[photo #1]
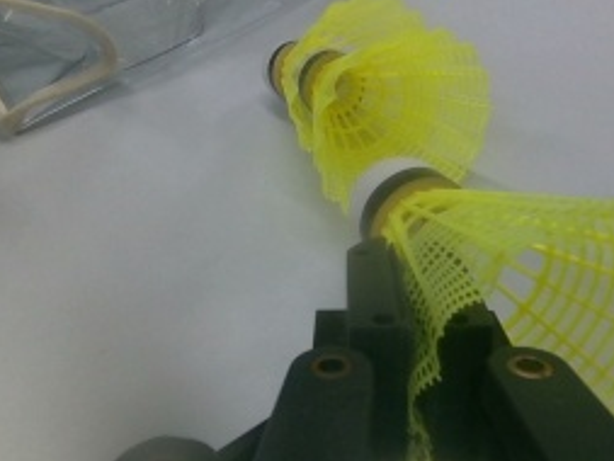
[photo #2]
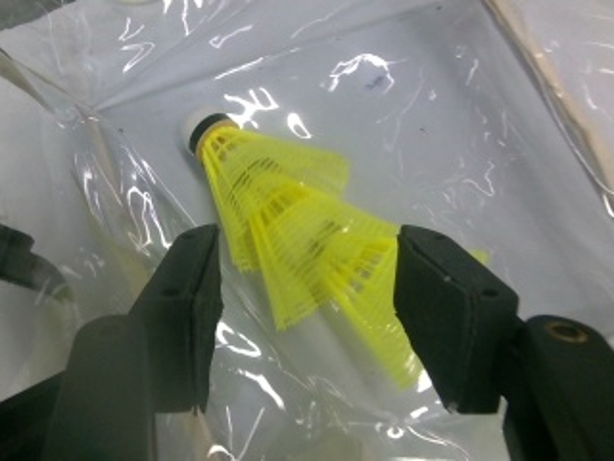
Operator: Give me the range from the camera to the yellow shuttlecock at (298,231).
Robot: 182 mm
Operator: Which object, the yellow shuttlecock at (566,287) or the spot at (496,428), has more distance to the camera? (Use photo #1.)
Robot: the yellow shuttlecock at (566,287)
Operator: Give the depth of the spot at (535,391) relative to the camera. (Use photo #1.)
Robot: 63 mm
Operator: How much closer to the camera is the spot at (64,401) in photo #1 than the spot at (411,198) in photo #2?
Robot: 55 mm
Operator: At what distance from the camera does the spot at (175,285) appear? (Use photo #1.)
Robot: 189 mm
